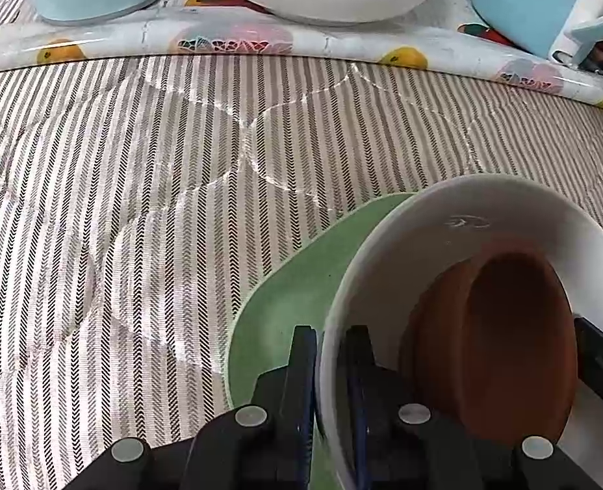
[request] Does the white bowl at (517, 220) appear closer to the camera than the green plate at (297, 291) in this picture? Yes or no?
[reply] Yes.
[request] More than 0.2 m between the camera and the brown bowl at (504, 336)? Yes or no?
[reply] No.
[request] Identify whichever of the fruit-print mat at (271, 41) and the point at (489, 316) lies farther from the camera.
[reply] The fruit-print mat at (271, 41).
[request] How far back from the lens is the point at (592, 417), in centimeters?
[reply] 11.3 cm.
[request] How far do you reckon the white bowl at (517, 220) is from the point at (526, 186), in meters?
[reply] 0.015 m.
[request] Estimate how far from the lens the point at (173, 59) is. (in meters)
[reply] 0.242 m.
